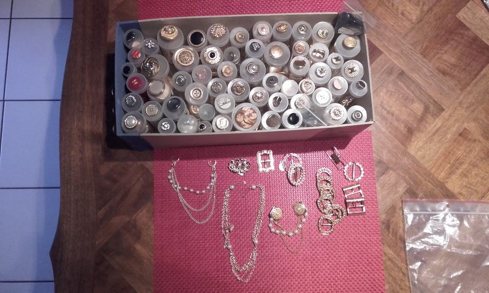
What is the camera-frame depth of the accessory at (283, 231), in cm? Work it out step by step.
Edge pixels: (295, 202), (295, 253)
True span across the line of sight ≈ 7.6 cm
Span in the image = 253 - 202 = 51 px
Focal length ≈ 410 px
Depth = focal length * true span / span in the image = 410 * 7.6 / 51 = 61.1 cm
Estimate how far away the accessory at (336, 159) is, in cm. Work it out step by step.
Edge pixels: (330, 149), (342, 169)
True span across the line of sight ≈ 3.7 cm
Span in the image = sqrt((342 - 330)^2 + (169 - 149)^2) = 23 px
Depth = focal length * true span / span in the image = 410 * 3.7 / 23 = 66.0 cm
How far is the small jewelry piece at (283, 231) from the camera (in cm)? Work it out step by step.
Edge pixels: (295, 202), (295, 253)
True span across the line of sight ≈ 7.7 cm
Span in the image = 253 - 202 = 51 px
Depth = focal length * true span / span in the image = 410 * 7.7 / 51 = 61.9 cm
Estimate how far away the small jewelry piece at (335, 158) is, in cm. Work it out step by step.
Edge pixels: (330, 149), (342, 169)
True span across the line of sight ≈ 3.7 cm
Span in the image = sqrt((342 - 330)^2 + (169 - 149)^2) = 23 px
Depth = focal length * true span / span in the image = 410 * 3.7 / 23 = 66.0 cm
